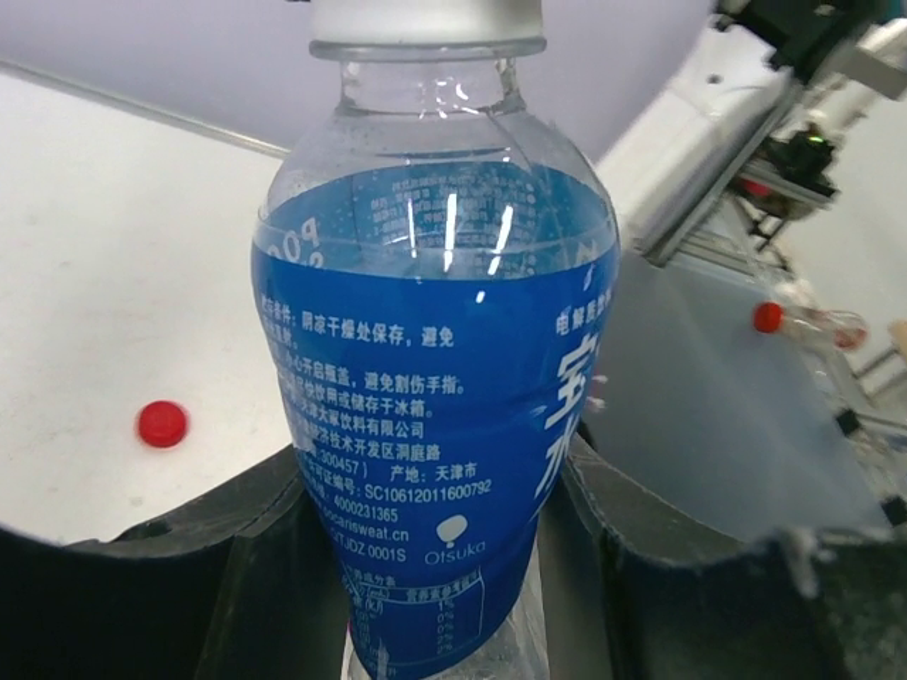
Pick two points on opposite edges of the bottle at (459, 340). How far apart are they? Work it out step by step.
Actual size ~ 4.4 cm
Edge pixels: (268, 340), (598, 340)
Apparent size = 598 - 268 = 330 px
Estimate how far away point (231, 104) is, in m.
0.680
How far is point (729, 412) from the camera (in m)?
0.680
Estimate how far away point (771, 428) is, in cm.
69.1
